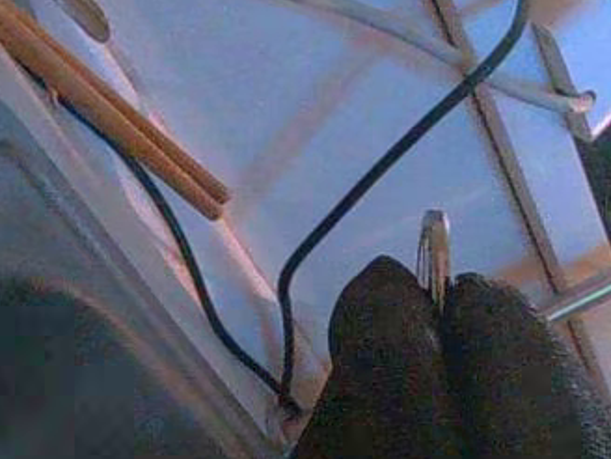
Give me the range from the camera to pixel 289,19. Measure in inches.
~14.5 in
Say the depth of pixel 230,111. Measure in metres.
~0.393 m
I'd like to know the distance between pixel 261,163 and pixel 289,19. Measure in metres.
~0.078 m
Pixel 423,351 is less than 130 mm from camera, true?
yes
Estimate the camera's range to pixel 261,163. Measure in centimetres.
~40.7 cm
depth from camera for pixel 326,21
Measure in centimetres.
~37.0 cm
